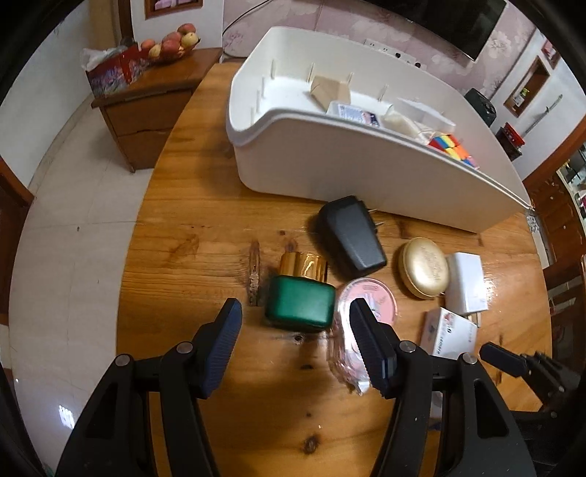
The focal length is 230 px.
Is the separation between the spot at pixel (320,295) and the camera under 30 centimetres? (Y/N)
Y.
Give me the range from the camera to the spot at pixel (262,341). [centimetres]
13 centimetres.
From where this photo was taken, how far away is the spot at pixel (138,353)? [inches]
4 inches.
